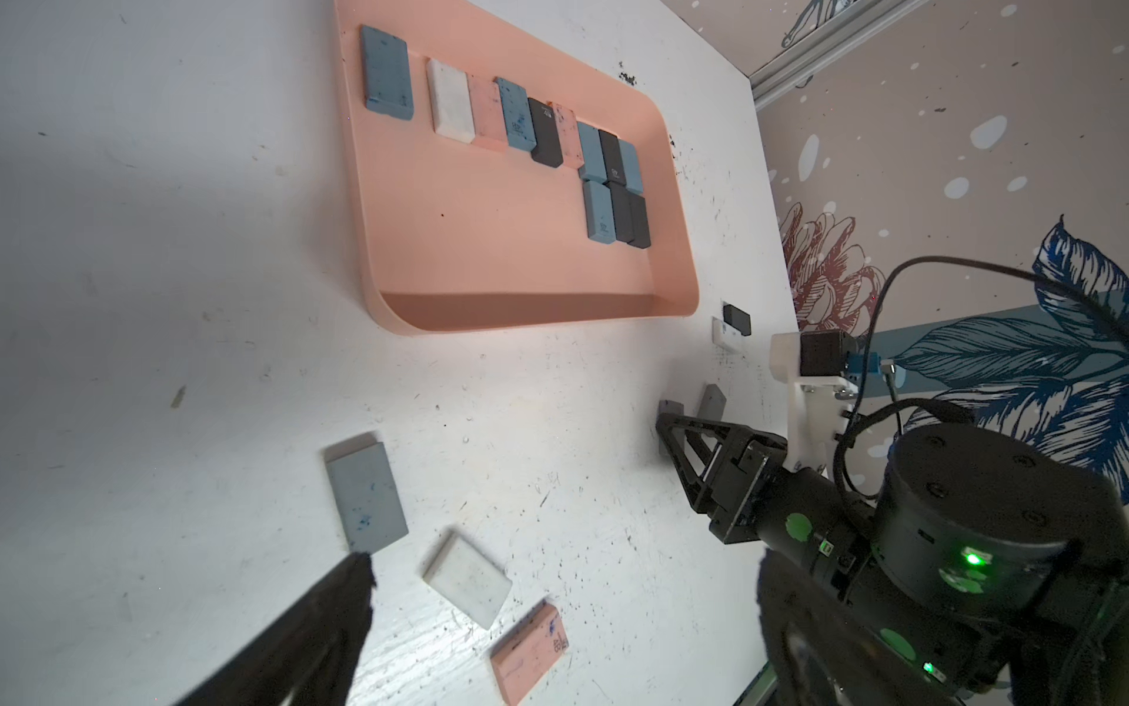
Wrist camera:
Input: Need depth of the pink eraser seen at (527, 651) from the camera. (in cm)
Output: Its depth is about 22.3cm.
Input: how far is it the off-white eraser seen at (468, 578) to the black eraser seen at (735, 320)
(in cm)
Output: Close to 37.4cm.
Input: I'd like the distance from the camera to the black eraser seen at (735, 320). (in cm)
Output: 45.1cm, roughly.
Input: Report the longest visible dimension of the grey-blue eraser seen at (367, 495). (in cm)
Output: It's about 4.4cm long.
